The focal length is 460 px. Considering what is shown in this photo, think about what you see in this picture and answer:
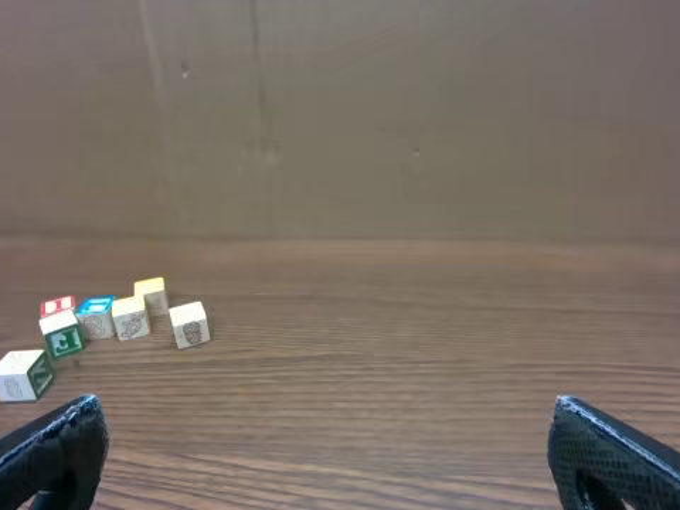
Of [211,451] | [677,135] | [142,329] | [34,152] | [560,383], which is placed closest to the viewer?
[211,451]

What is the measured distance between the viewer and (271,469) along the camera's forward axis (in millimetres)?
306

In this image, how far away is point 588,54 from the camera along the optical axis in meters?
0.512

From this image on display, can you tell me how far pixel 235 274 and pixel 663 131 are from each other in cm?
53.0

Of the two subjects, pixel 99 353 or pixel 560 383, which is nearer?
pixel 560 383

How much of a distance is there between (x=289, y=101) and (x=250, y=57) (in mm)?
70

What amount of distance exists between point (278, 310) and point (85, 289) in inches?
9.79

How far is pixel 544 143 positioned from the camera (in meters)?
0.558

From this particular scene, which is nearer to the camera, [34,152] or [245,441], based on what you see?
[245,441]

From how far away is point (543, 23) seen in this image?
50.4 cm

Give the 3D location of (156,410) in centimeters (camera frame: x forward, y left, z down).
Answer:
(35.8, 14.5, 12.3)

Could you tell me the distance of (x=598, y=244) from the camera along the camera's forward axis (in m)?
0.601

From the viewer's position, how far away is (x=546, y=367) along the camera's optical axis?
389 mm

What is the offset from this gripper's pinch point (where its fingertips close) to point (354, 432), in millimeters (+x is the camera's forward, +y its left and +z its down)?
(238, -14, 94)

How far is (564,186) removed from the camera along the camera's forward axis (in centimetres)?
57.7

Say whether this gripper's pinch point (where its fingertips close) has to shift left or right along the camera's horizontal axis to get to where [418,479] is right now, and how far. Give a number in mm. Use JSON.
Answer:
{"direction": "right", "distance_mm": 54}

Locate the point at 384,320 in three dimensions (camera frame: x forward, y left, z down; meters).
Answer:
(0.461, -0.044, 0.066)

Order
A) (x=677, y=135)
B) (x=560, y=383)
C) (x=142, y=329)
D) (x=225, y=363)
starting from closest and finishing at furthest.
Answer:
(x=560, y=383) → (x=225, y=363) → (x=142, y=329) → (x=677, y=135)

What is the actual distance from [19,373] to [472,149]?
52.4cm

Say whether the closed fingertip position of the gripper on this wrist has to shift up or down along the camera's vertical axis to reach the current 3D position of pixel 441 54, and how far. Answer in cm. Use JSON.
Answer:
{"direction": "up", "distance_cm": 26.5}

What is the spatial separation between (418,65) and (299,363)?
0.366 meters

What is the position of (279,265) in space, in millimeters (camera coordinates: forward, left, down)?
(583, 77, 13)

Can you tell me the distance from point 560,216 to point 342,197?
0.920 feet

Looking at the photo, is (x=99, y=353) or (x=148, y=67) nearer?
(x=99, y=353)

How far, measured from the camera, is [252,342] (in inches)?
17.15

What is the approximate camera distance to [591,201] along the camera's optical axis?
580 millimetres

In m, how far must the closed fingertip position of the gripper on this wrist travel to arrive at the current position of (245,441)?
0.261
